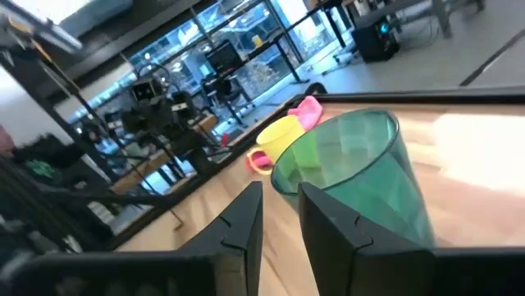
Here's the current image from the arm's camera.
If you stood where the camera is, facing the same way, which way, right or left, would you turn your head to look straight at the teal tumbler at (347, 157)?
right
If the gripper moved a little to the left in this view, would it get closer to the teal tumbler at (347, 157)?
no
